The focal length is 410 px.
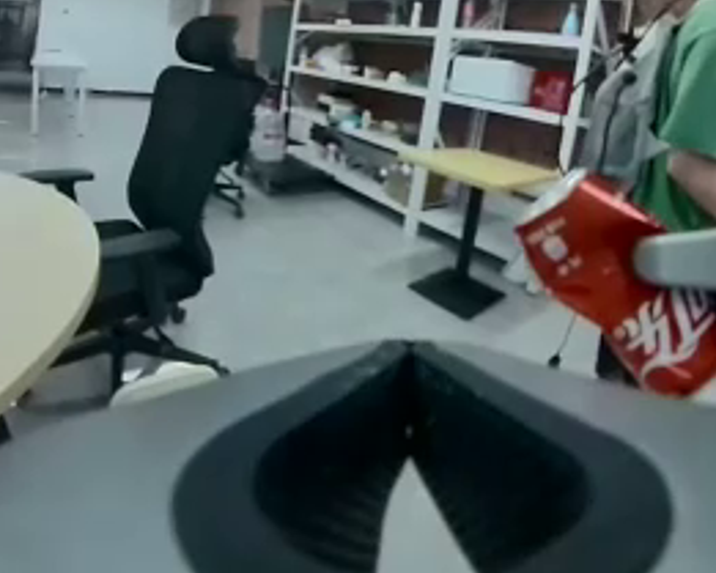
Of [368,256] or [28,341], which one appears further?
[368,256]

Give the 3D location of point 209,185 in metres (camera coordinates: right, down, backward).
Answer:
(-0.409, -0.259, -1.088)

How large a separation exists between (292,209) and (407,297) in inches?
47.37

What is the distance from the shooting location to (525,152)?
8.584 feet

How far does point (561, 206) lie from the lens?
0.214 m

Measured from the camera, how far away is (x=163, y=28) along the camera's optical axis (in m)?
5.040

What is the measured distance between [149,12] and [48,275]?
6.339 metres

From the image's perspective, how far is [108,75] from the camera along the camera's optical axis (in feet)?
16.620

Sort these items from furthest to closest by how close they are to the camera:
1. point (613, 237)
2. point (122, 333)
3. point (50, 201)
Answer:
point (122, 333) → point (50, 201) → point (613, 237)

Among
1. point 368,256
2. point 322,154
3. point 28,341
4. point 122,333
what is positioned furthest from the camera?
point 322,154

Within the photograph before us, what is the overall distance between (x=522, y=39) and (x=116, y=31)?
581.8cm

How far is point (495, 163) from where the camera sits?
6.341 feet

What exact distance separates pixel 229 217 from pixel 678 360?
8.631 ft

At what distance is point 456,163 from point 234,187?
1677mm

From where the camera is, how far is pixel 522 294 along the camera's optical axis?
223.0 cm

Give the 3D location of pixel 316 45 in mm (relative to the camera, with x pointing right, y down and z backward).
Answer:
(-448, -2327, -3577)

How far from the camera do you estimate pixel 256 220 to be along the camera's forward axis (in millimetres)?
2611

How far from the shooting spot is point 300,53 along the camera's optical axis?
353.1cm

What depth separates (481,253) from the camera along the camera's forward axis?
2598 mm

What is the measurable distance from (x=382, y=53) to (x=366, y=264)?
214.3 centimetres

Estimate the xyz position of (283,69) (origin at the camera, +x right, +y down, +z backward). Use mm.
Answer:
(-837, -2248, -3955)

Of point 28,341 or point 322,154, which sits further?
point 322,154

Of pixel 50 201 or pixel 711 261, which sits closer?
pixel 711 261
